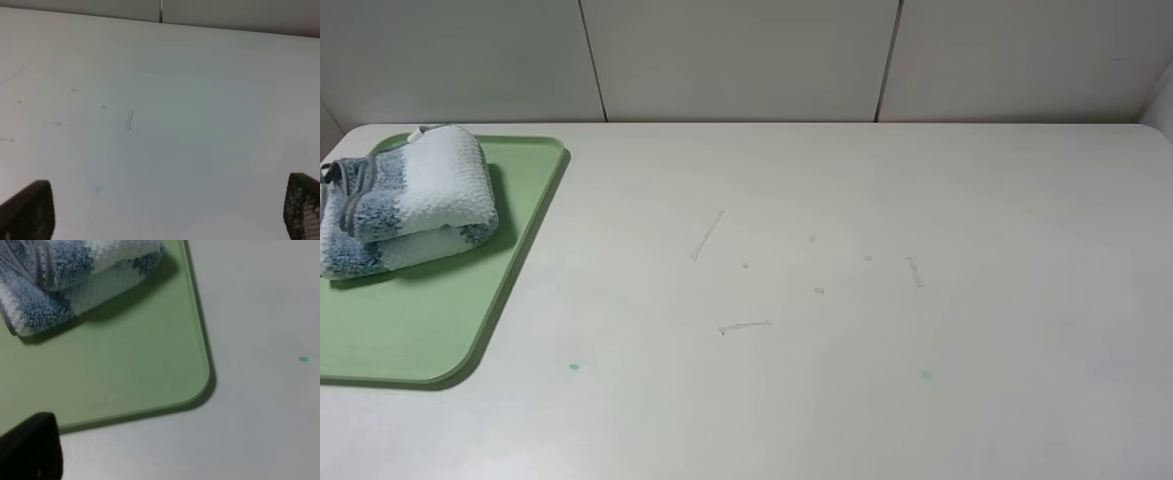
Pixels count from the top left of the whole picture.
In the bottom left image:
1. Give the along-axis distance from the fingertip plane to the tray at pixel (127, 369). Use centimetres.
25.3
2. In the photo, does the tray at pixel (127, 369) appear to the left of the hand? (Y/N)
Y.
